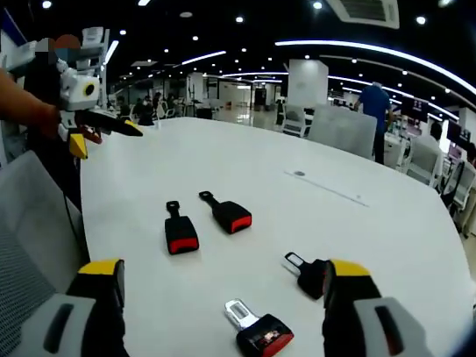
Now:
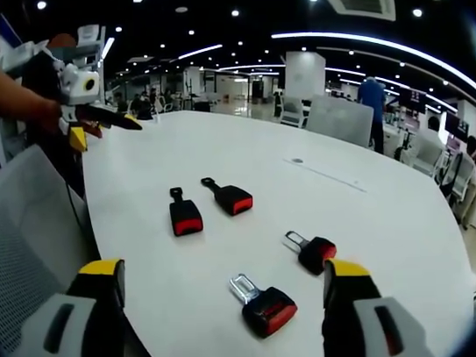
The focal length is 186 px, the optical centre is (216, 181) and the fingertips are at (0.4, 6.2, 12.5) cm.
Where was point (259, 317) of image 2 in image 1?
[253, 345]
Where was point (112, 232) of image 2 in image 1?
[109, 242]
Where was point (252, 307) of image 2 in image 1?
[246, 334]
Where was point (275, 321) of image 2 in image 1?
[270, 348]
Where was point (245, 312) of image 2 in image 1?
[239, 339]
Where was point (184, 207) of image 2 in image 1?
[180, 224]
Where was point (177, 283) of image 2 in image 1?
[171, 305]
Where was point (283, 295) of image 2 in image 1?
[280, 323]
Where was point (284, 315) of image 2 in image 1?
[280, 343]
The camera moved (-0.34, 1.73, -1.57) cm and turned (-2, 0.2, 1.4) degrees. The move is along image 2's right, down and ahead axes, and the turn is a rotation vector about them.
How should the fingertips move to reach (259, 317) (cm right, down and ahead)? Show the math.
In image 1: (253, 345)
Lens distortion: too large to triangulate
Estimated depth ≈ 14.5 cm
Right of the camera ≈ 4.3 cm
Down from the camera ≈ 13.7 cm
From the fingertips = (right, down, depth) − fingertips = (4.3, 13.7, 14.5) − (0.4, 6.2, 12.5) = (3.9, 7.5, 2.0) cm
Between the fingers? no
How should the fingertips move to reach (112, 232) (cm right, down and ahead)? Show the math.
In image 1: (109, 242)
Lens distortion: too large to triangulate
Estimated depth ≈ 28.5 cm
Right of the camera ≈ -18.5 cm
Down from the camera ≈ 9.2 cm
From the fingertips = (right, down, depth) − fingertips = (-18.5, 9.2, 28.5) − (0.4, 6.2, 12.5) = (-18.9, 3.0, 16.0) cm
Between the fingers? no
